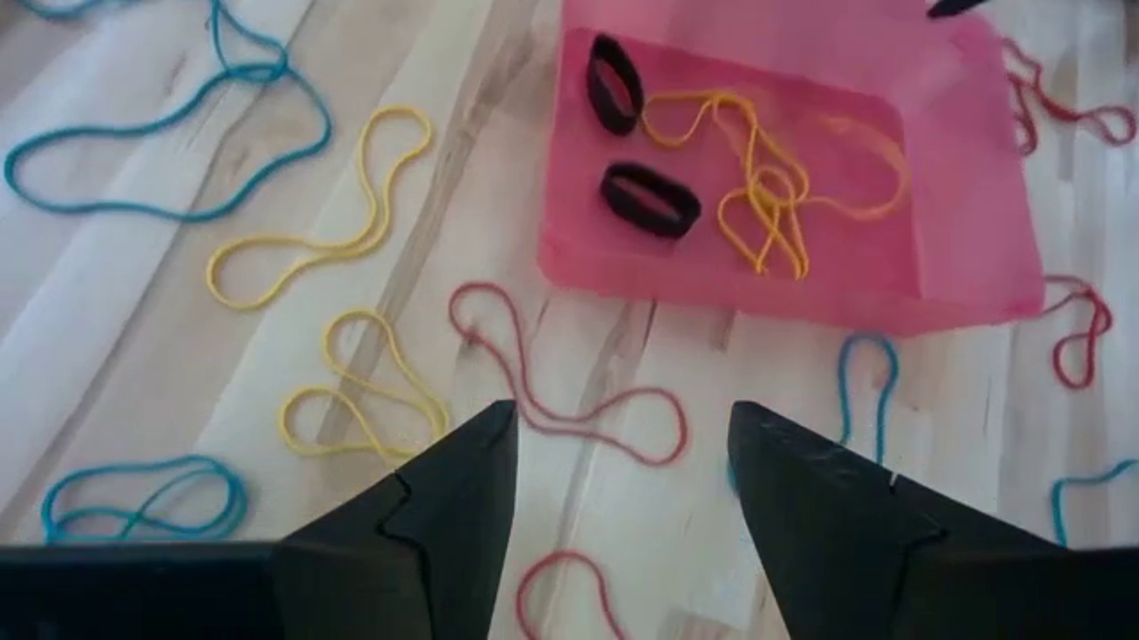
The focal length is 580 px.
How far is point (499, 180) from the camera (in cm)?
30.5
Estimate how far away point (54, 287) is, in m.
0.245
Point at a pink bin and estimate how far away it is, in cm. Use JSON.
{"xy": [931, 269], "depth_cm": 34.7}
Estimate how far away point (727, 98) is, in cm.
34.8
